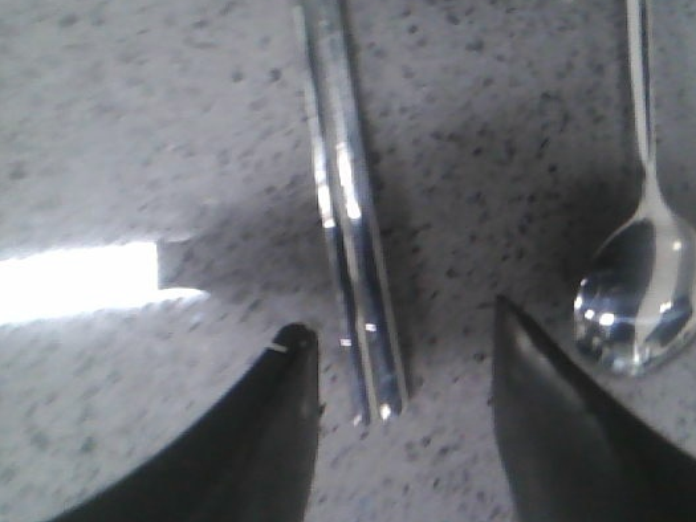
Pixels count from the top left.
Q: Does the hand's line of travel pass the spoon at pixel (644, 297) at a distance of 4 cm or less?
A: No
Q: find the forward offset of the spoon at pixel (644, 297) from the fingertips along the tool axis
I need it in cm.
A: 5.1
